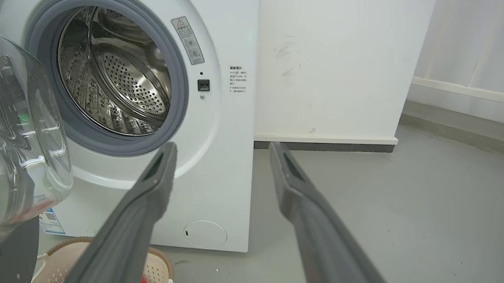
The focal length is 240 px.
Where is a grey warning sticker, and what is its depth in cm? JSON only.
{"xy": [188, 40], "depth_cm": 41.4}
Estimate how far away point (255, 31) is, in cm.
38.0
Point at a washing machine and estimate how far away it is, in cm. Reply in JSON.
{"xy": [225, 167], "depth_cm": 50.9}
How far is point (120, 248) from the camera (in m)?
0.07
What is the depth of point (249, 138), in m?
0.47
